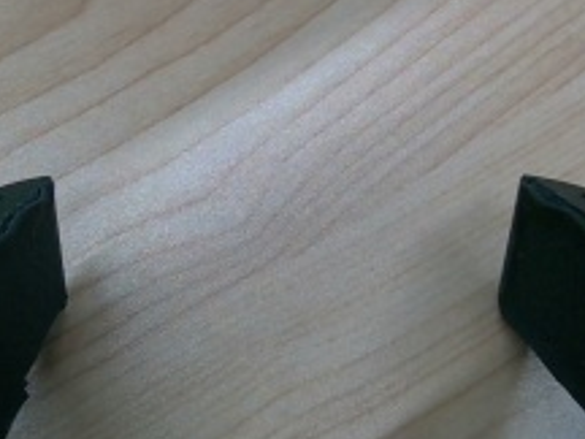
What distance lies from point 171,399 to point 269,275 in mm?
28

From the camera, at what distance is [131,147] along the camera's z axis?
0.116m

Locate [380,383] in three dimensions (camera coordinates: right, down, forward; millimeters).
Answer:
(15, 28, 100)

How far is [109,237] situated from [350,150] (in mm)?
50

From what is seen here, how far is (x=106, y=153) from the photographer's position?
114 millimetres

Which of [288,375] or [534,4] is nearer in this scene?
[288,375]

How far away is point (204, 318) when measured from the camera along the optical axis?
0.102 m

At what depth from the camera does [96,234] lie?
4.21 inches

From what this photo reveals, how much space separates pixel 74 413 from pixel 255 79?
7.4cm

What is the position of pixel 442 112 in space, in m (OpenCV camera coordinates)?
(0.031, -0.022, 0.125)

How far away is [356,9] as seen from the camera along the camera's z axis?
0.443 feet

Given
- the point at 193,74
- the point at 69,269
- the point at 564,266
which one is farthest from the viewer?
the point at 193,74

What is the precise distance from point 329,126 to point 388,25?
0.031 m

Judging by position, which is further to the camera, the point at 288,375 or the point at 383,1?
the point at 383,1

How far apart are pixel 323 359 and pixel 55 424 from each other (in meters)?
0.046

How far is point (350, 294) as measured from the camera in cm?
10.6

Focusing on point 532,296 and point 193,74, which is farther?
point 193,74

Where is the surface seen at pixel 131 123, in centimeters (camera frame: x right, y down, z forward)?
(-3.3, -2.0, 11.8)

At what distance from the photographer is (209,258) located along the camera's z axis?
107 mm

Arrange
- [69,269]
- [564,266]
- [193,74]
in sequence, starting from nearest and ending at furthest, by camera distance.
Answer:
[564,266] → [69,269] → [193,74]

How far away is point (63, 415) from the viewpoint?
93 mm

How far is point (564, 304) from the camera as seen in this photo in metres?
0.084

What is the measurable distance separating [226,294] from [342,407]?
0.028 meters
